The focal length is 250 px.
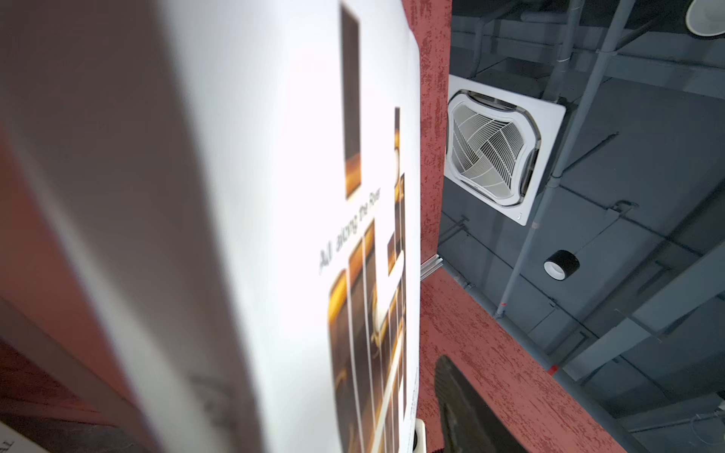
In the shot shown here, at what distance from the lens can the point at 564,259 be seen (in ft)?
6.103

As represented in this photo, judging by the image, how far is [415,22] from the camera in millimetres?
422

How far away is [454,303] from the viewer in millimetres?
886

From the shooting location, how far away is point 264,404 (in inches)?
2.95

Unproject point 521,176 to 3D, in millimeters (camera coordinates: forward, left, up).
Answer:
(1852, -1176, 334)

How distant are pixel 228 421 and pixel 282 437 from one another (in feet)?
0.056

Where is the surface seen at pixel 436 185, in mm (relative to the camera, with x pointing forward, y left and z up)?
(700, -210, 102)

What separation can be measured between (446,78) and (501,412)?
2.599 feet

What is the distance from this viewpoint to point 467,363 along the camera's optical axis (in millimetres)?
767

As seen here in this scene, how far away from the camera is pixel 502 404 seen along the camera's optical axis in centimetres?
69.1

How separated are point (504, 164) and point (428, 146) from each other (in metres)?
1.642

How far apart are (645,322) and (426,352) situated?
2.206m

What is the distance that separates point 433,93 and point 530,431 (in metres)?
0.805

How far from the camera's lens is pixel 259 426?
73 millimetres

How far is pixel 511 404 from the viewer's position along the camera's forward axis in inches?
27.01

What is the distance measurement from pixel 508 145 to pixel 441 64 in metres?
1.614

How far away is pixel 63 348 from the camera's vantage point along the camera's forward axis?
0.435 ft

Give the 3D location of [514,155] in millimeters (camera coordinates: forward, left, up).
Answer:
(1818, -1103, 466)
